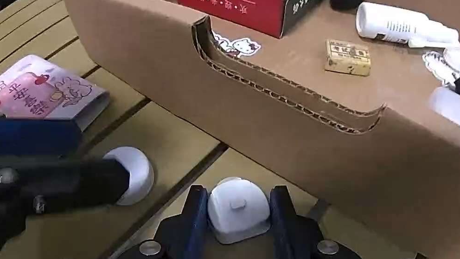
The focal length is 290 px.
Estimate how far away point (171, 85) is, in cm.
13.4
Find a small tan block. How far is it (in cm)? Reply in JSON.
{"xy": [348, 57], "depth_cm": 17.5}
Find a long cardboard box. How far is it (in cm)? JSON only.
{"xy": [336, 140], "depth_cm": 9.1}
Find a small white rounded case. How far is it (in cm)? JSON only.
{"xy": [238, 210], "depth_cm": 11.1}
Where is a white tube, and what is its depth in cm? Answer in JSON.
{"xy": [396, 24], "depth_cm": 17.7}
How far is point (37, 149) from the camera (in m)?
0.115
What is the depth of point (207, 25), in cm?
9.7
